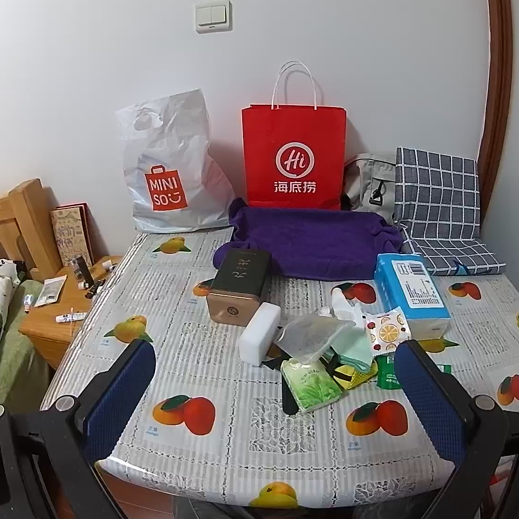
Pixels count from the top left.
If someone assumed the white Miniso bag near 173,174 was exactly as large as the white block near 259,340, would they underestimate or overestimate the size of the white Miniso bag near 173,174?
underestimate

Which side of the blue tissue pack near 411,293 is the inner side, facing the light green tissue pack near 311,384, in the image, left or right?
left

